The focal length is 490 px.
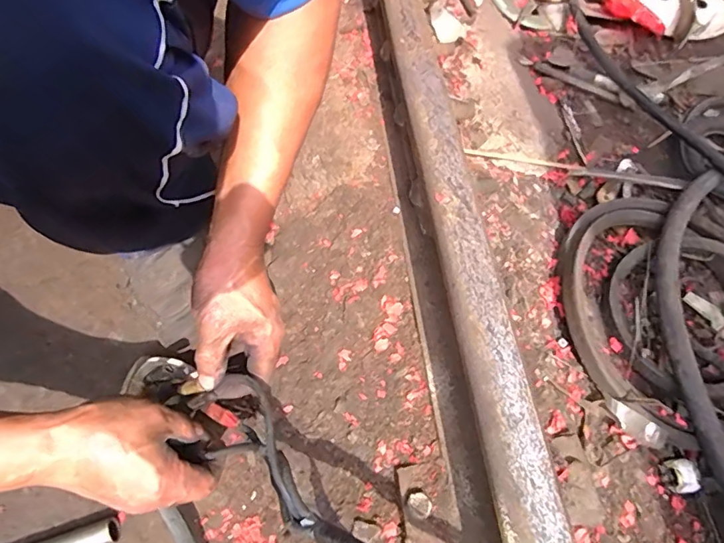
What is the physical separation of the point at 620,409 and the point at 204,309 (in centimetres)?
35.4

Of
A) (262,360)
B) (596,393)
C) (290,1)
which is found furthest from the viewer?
(596,393)

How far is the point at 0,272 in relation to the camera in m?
0.568

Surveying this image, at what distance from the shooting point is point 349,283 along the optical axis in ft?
1.582

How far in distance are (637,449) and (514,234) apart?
223 mm

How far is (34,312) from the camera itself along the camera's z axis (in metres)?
0.550

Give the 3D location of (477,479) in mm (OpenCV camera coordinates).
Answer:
(89, 160, 375)

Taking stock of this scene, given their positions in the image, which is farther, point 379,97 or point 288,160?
point 379,97

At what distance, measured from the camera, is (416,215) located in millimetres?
481

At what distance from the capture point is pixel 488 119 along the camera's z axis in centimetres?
56.5

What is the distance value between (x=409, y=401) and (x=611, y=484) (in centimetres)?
18.1

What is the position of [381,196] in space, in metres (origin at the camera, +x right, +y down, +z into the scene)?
(0.021, -0.079, 0.514)

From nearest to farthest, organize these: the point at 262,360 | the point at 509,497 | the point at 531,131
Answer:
the point at 509,497 < the point at 262,360 < the point at 531,131

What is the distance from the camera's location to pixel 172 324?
1.609 ft

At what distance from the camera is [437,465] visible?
15.35 inches

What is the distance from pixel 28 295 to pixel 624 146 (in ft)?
2.405

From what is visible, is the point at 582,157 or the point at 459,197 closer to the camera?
the point at 459,197

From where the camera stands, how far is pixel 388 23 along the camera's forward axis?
53.9cm

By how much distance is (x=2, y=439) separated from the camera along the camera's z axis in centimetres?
30.4

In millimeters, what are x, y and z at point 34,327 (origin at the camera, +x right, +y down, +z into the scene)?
(-369, 63, 549)

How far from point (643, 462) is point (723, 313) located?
196 mm

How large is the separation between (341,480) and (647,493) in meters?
0.264

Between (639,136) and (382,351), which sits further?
(639,136)
